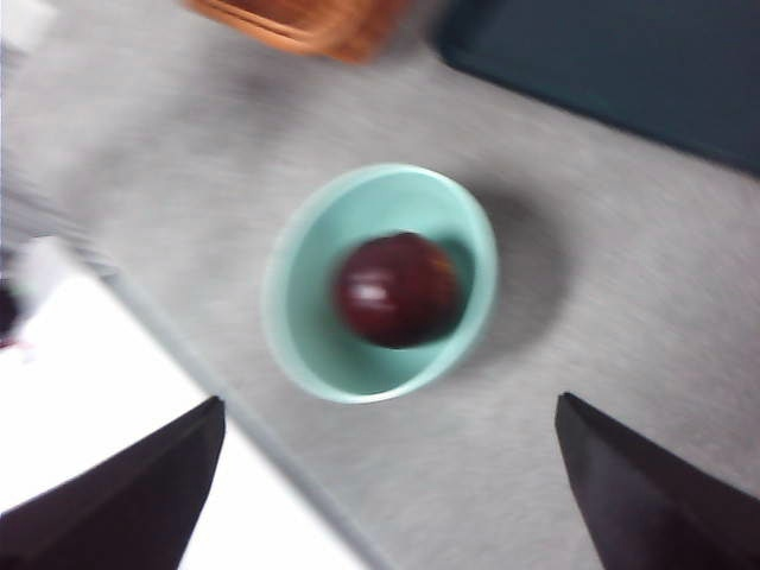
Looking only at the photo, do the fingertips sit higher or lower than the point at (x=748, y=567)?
Higher.
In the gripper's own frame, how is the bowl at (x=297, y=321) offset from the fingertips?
Left by 4.9 cm / down by 4.8 cm / forward by 15.1 cm.
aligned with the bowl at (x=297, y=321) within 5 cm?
No.
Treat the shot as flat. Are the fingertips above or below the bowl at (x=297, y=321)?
Below.
